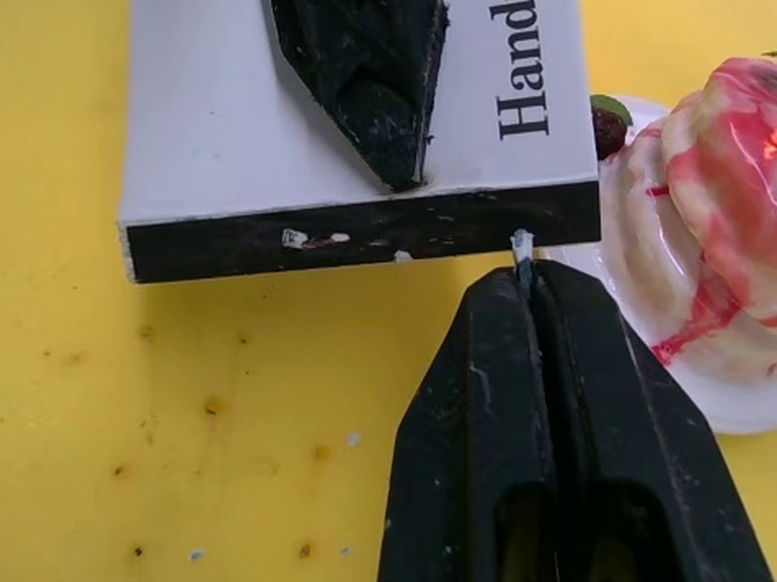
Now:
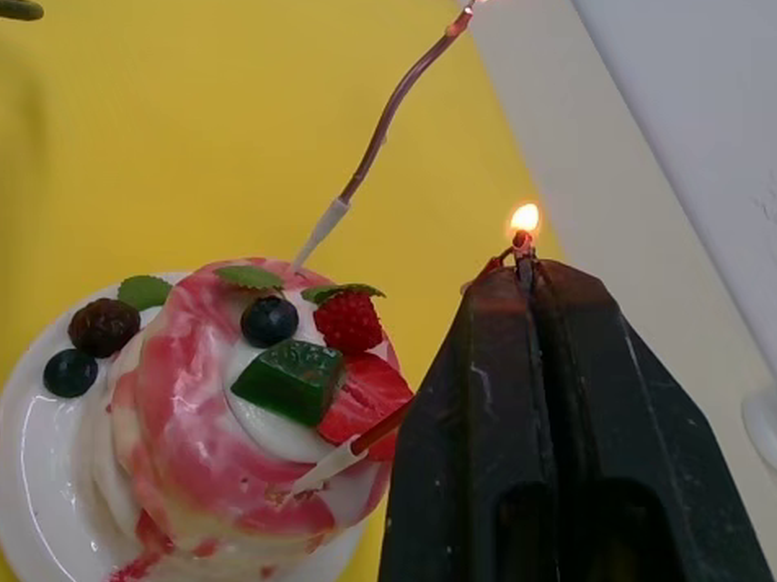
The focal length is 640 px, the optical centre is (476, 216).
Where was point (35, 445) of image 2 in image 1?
hidden
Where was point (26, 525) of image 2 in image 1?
hidden
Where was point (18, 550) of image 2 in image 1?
hidden
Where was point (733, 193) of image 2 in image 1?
out of view
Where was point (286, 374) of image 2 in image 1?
out of view
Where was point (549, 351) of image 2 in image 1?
on the gripper
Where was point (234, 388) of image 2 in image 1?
out of view
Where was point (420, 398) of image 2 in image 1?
on the gripper
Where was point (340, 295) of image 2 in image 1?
out of view
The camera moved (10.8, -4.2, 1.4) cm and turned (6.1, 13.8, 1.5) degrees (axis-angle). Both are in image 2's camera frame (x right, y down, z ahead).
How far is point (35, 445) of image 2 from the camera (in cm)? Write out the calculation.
Same point in image 1: hidden, so can't triangulate
Depth by eye ≈ 17.9 cm
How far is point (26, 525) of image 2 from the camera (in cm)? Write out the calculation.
Same point in image 1: hidden, so can't triangulate
Depth by eye ≈ 16.9 cm
